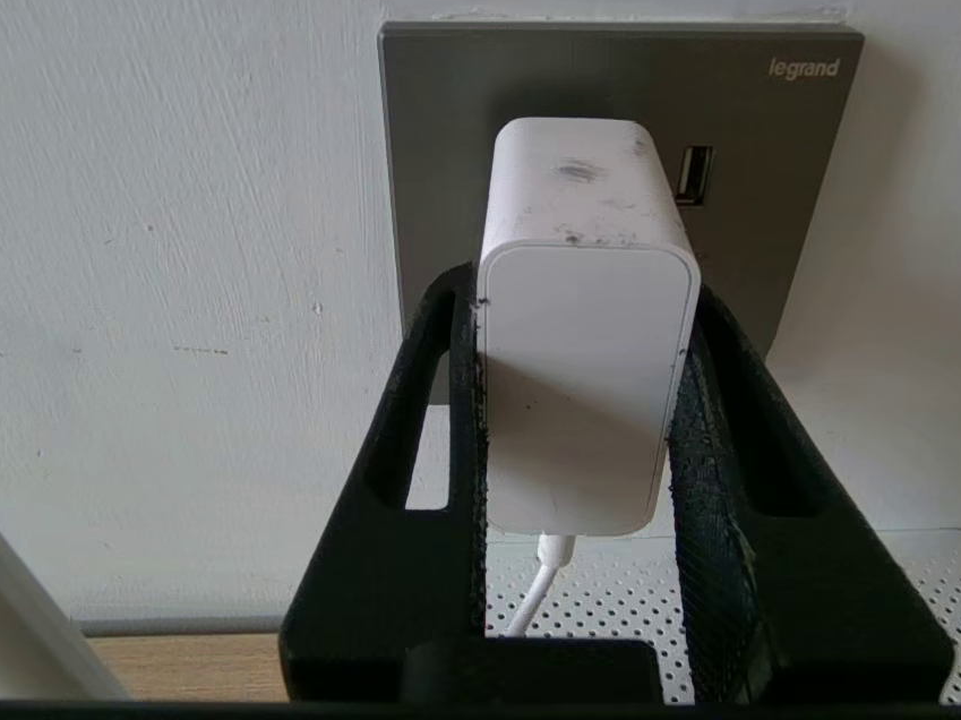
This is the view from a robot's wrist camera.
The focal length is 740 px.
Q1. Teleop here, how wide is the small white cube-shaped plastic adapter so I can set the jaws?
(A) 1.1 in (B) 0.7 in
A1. (A) 1.1 in

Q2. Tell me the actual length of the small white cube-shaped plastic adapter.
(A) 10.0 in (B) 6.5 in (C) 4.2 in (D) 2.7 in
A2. (D) 2.7 in

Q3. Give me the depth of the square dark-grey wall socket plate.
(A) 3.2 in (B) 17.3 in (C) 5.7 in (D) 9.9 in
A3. (C) 5.7 in

